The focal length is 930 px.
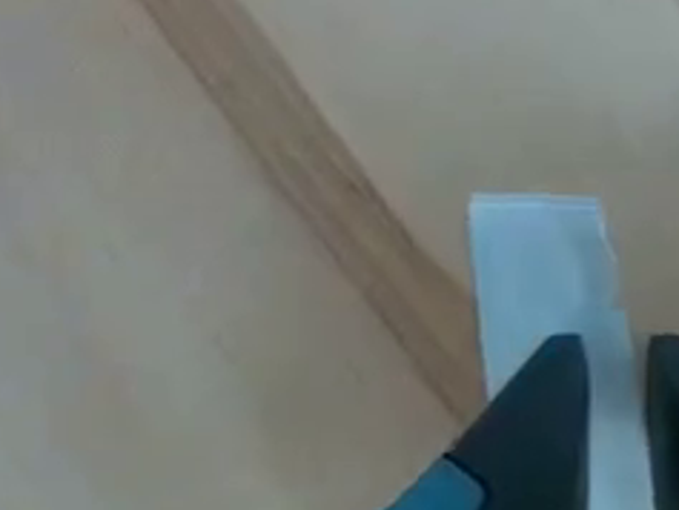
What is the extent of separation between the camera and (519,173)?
0.367ft

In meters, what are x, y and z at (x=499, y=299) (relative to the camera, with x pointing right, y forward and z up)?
(0.020, 0.116, -0.006)

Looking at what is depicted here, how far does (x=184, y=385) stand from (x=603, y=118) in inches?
2.89

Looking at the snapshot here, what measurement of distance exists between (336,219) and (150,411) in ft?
0.15

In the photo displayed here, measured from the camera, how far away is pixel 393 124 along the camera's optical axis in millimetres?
119

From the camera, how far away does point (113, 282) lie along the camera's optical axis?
14.7 cm

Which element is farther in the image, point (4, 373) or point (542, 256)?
point (4, 373)

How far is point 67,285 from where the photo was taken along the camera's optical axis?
15.1cm

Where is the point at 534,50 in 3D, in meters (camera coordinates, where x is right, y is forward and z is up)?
(0.023, 0.108, 0.024)

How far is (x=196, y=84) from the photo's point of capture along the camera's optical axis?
13.3 cm

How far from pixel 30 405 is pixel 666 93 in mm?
110

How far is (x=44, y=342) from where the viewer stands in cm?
15.6

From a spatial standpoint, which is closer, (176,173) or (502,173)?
(502,173)

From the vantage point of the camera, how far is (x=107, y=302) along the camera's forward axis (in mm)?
148

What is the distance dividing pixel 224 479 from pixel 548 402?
0.07m

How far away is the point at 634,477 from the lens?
0.11 metres

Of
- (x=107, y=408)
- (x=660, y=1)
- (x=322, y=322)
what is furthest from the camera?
(x=107, y=408)

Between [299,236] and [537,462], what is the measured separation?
6.3 cm

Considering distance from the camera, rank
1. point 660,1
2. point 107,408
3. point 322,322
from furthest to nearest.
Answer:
1. point 107,408
2. point 322,322
3. point 660,1

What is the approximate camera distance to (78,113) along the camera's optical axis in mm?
143

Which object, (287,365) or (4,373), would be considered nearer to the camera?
(287,365)

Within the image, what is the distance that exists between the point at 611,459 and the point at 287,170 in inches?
2.22

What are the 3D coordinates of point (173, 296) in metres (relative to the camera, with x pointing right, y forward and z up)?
(-0.023, 0.142, -0.006)
